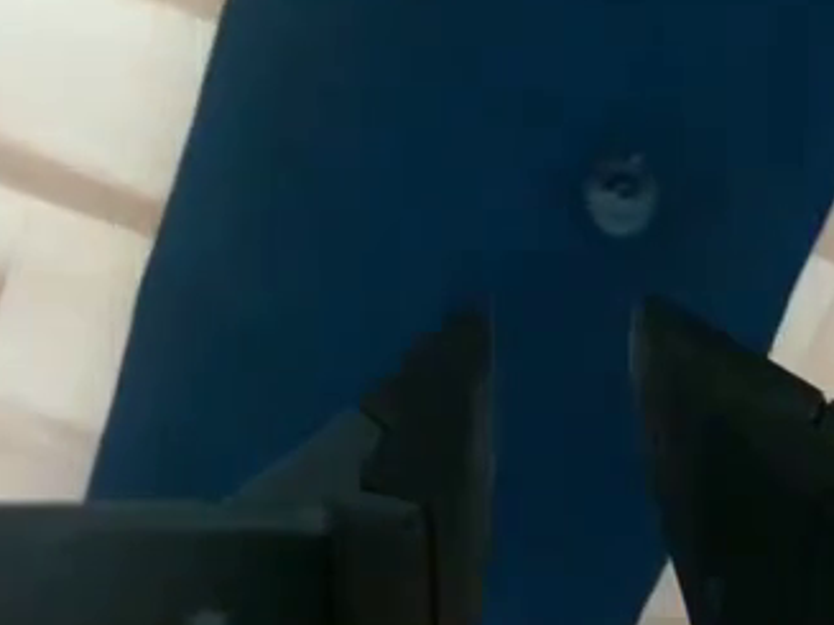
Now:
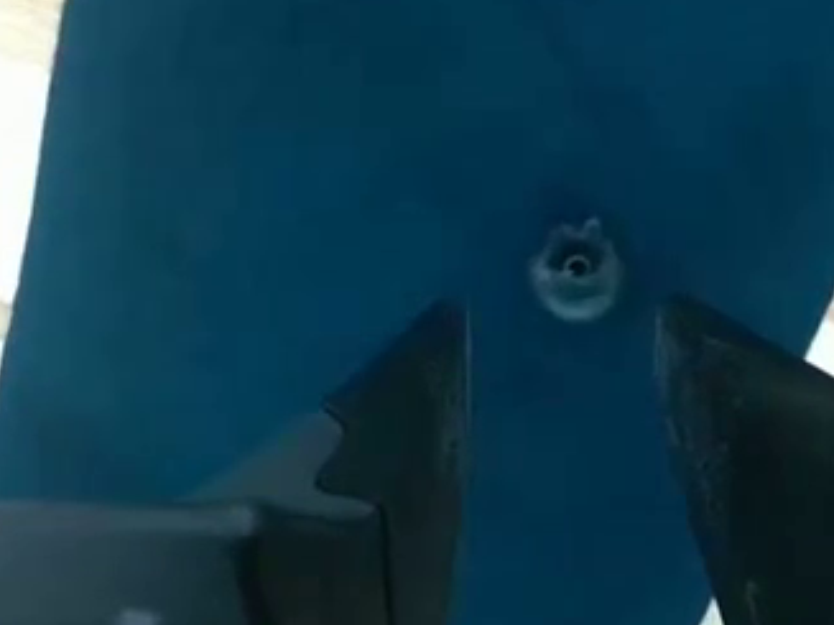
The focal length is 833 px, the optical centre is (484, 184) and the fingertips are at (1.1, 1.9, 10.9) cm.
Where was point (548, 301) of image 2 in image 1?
[596, 218]
